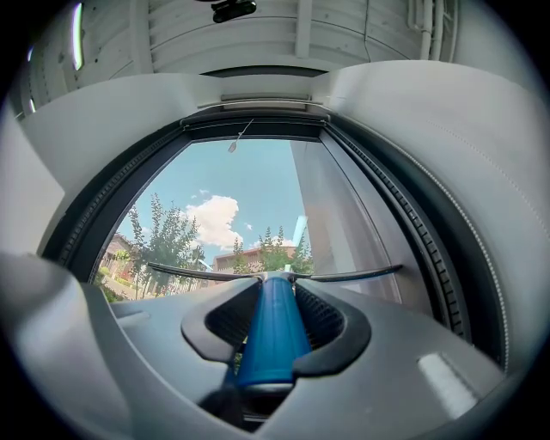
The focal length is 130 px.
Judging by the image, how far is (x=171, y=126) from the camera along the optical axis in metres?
0.42

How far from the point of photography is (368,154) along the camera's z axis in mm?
265

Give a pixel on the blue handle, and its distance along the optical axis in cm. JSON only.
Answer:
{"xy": [273, 331], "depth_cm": 5.9}

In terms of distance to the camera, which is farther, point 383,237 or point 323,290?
point 383,237

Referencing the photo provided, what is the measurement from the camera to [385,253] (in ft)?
0.64

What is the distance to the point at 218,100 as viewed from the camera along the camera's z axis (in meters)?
0.81

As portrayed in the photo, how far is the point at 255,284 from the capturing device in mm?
96

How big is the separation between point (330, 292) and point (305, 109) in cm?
138.0

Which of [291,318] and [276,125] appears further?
[276,125]

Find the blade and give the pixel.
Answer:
(284, 276)

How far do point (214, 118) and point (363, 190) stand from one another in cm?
64.1

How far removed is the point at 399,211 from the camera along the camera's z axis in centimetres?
17.5

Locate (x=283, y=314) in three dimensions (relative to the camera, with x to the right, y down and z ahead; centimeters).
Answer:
(0.4, 6.4, 7.2)

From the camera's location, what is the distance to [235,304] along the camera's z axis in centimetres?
7.2

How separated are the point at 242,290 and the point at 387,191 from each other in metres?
0.28

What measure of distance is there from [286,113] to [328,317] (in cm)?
64.7

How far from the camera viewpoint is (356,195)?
0.985ft

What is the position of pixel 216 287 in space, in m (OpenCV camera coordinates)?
(-0.041, 0.048, 0.077)

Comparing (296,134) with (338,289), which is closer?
(338,289)
